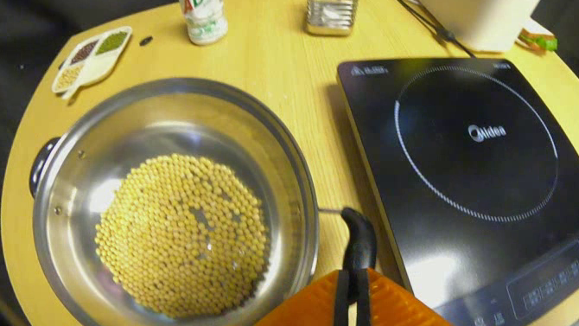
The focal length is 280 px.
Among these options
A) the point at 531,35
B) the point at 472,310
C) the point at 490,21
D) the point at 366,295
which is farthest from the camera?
the point at 531,35

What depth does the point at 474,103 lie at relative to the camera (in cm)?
23.7

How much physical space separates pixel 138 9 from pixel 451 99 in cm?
71.4

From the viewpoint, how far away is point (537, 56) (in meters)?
0.347

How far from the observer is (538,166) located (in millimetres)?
192

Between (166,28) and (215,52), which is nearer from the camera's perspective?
(215,52)

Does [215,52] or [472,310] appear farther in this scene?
[215,52]

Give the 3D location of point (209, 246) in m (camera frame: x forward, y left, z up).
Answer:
(0.236, 0.076, -0.085)

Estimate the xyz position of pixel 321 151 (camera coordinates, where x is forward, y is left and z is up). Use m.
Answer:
(0.287, -0.034, 0.013)

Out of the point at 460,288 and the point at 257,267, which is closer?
the point at 460,288

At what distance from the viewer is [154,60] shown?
0.390 meters

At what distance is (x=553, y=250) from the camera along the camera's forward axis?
0.499 ft

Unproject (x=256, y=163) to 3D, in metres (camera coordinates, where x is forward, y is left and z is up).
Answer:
(0.252, 0.031, 0.000)

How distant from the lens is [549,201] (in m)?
0.174

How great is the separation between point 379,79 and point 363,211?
6.08 inches

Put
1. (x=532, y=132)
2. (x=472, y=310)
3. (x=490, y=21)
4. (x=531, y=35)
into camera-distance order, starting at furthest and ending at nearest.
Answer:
(x=531, y=35)
(x=490, y=21)
(x=532, y=132)
(x=472, y=310)

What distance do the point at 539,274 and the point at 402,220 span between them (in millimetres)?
147

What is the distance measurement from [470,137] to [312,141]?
0.535ft

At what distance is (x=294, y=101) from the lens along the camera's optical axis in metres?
0.323

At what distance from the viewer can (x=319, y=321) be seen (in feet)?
0.294

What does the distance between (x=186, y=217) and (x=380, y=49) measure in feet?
1.194

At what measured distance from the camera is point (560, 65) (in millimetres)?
335

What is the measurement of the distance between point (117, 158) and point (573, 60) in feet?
4.286
